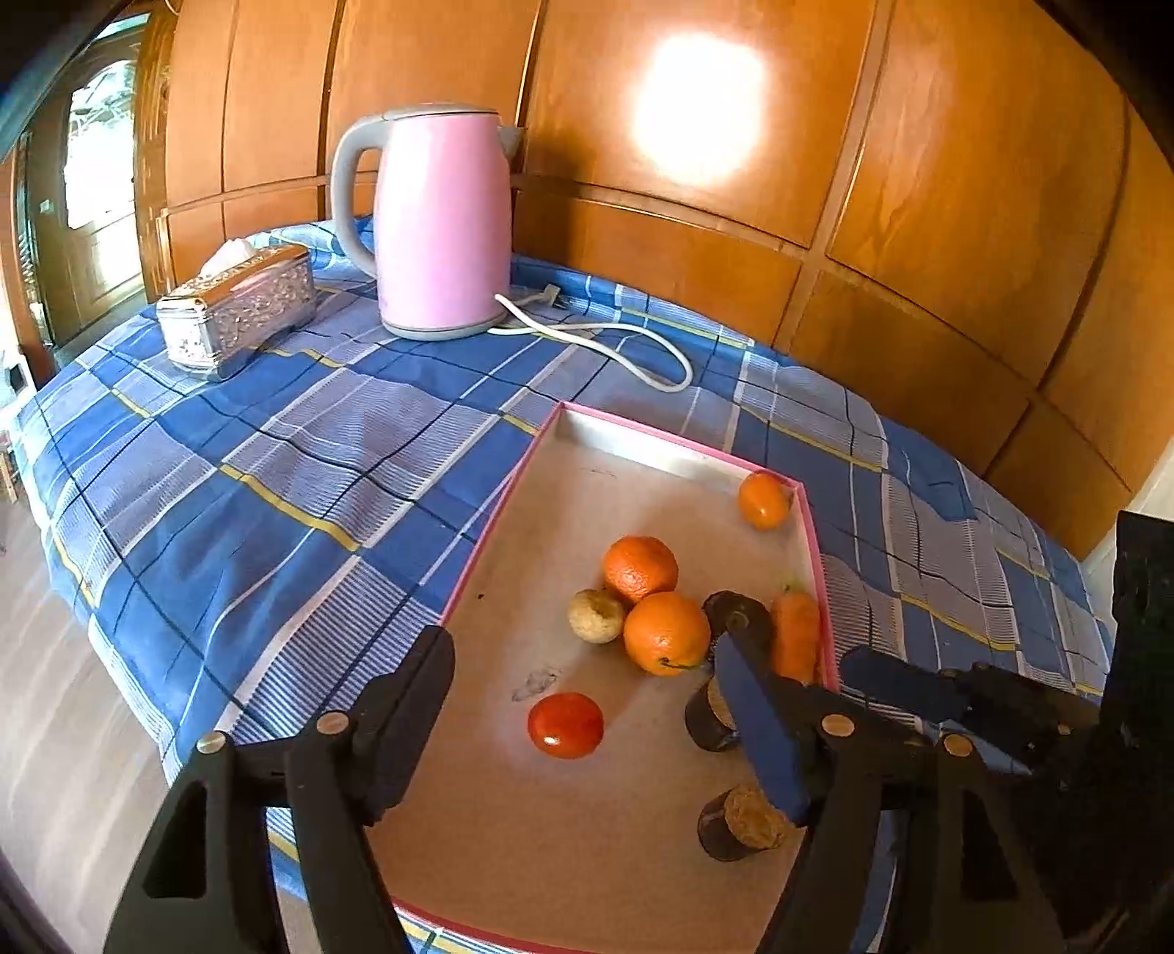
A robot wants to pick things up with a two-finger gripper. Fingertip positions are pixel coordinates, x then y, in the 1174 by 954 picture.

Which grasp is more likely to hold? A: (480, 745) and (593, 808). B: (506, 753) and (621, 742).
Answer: B

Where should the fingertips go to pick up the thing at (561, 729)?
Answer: [[507, 703], [616, 759]]

